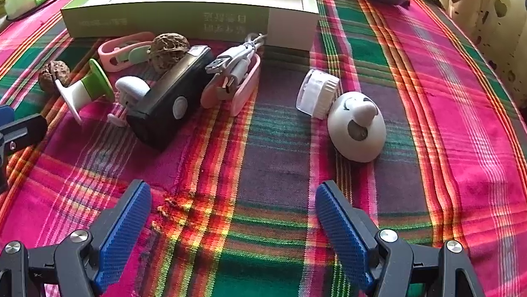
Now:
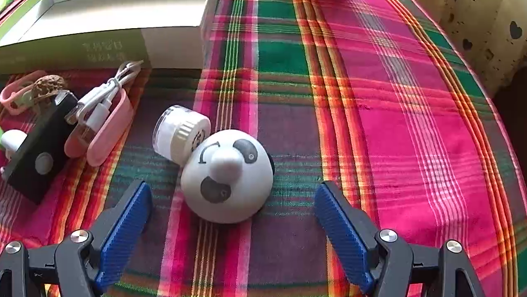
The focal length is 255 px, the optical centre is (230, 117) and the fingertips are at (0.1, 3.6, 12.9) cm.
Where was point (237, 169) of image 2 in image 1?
[372, 116]
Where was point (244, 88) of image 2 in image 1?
[346, 69]
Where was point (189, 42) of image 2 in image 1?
[304, 27]
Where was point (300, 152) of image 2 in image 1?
[395, 118]
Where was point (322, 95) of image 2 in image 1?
[400, 82]
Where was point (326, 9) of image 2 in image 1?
[388, 19]
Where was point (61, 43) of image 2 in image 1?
[177, 9]
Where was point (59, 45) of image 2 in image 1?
[173, 11]
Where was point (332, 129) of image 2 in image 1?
[412, 105]
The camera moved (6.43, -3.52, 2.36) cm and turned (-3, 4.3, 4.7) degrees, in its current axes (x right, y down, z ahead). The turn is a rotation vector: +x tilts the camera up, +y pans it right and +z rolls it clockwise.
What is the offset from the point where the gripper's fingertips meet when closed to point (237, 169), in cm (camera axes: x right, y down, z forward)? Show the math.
Same point in image 1: (372, 116)
Lens distortion: too large to triangulate
Depth by eye ≈ 10.4 cm
Right of the camera = (x − centre x) × depth / focal length = (237 − 230) × 10.4 / 255 = 0.3 cm
Down from the camera = (y − centre y) × depth / focal length = (169 − 117) × 10.4 / 255 = 2.1 cm
From the fingertips = (right, down, depth) − fingertips = (0.3, 2.1, 10.4) − (0.1, 3.6, 12.9) = (0.2, -1.5, -2.5) cm
Between the fingers? no
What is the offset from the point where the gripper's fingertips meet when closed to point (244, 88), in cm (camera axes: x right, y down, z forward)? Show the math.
Same point in image 1: (346, 69)
Lens distortion: too large to triangulate
Depth by eye ≈ 16.3 cm
Right of the camera = (x − centre x) × depth / focal length = (244 − 230) × 16.3 / 255 = 0.9 cm
Down from the camera = (y − centre y) × depth / focal length = (88 − 117) × 16.3 / 255 = -1.9 cm
From the fingertips = (right, down, depth) − fingertips = (0.9, -1.9, 16.3) − (0.1, 3.6, 12.9) = (0.8, -5.5, 3.4) cm
Between the fingers? no
